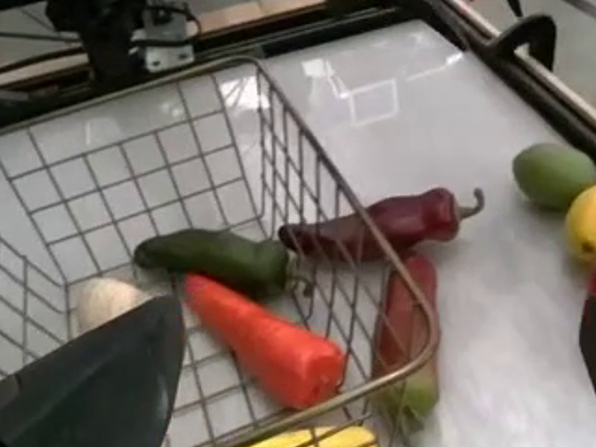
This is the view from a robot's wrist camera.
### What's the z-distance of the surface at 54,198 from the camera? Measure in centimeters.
55.3 cm.

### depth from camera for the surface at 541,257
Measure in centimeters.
40.4 cm.

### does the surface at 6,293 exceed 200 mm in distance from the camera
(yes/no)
Yes.

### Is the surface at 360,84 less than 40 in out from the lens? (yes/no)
Yes.

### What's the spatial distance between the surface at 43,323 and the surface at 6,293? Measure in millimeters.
53 mm.

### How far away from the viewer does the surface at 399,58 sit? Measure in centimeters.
64.0 cm.

